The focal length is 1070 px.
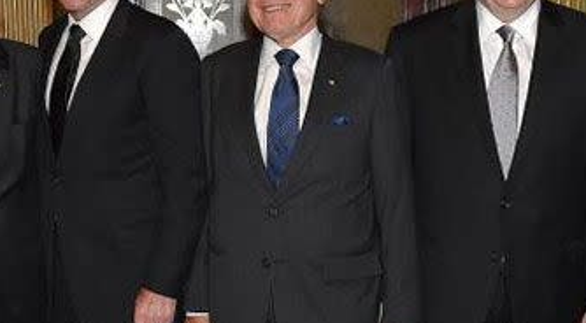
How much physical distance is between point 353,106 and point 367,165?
0.15m

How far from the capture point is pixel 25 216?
272cm

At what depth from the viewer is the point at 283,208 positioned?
2.51 m

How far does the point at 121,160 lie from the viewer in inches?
105

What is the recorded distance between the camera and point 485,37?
259 centimetres

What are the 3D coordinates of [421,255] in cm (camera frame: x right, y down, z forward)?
(32, 23, 263)

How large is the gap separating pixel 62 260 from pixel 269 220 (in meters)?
0.59

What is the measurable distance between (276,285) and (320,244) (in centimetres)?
14

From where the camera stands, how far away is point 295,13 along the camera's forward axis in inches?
99.6

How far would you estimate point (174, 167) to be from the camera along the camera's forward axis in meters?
2.63

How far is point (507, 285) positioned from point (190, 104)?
35.0 inches

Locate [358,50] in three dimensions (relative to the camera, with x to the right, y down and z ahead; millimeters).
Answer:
(159, -270, 2584)

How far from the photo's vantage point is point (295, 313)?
2530 mm

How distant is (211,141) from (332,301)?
49 centimetres

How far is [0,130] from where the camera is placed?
8.73 feet

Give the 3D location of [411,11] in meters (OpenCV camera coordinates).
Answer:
(0.69, -0.87, 6.19)

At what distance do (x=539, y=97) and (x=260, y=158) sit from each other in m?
0.67

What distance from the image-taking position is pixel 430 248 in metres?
2.61
